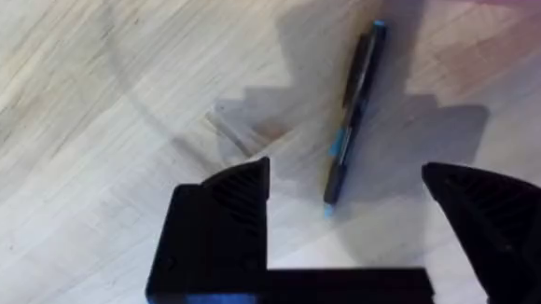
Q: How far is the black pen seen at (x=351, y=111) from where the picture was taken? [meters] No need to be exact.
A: approximately 0.23 meters
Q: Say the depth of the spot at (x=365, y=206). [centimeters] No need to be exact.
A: approximately 27 centimeters
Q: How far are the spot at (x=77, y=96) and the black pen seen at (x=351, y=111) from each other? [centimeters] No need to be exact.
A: approximately 19 centimeters
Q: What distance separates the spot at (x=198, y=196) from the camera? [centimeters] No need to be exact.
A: approximately 15 centimeters
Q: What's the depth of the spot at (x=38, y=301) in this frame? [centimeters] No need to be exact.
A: approximately 33 centimeters
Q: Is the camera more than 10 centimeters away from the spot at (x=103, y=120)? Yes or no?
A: yes
